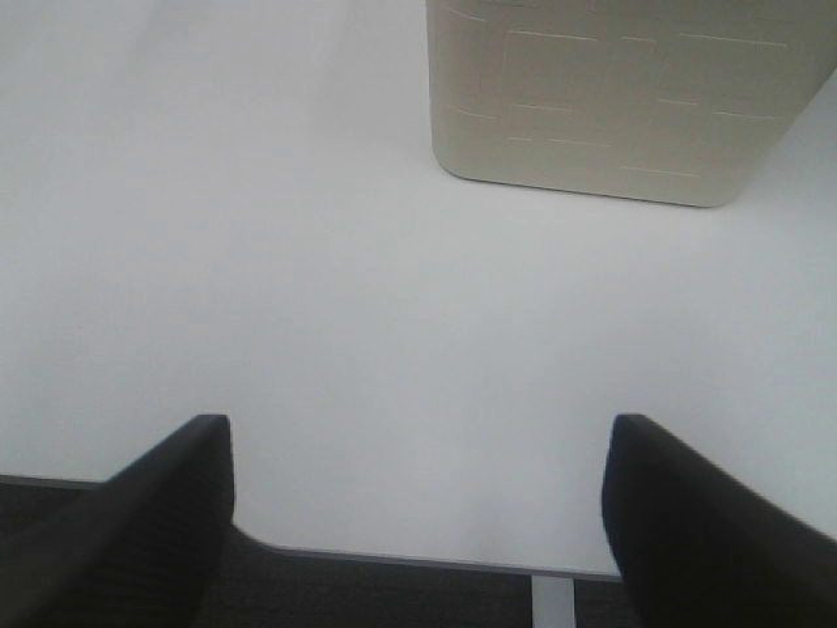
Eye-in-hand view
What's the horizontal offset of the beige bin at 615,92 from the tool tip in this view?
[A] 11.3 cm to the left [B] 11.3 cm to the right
[B] 11.3 cm to the right
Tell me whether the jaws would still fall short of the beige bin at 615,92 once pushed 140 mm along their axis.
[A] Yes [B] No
[A] Yes
